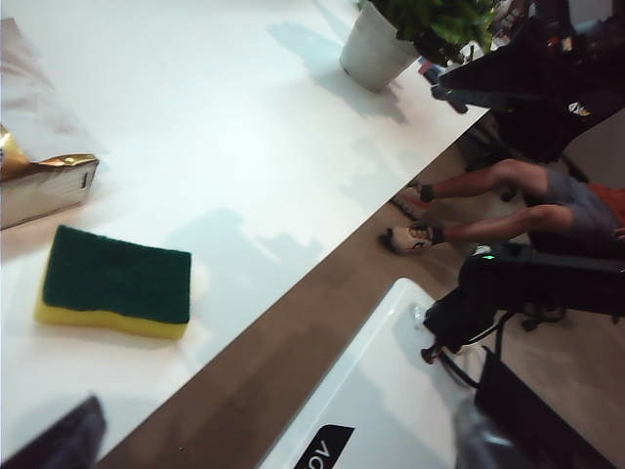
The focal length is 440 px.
Q1. Is the width of the sponge located at (104, 282) above 12 cm?
A1. Nope

Q2. Tell me the distance from the camera to the potted plant located at (394, 31).
A2. The estimated depth of the potted plant located at (394, 31) from the camera is 83 cm.

Q3. Estimate depth: the white plant pot located at (374, 58).
A3. The depth of the white plant pot located at (374, 58) is 88 cm.

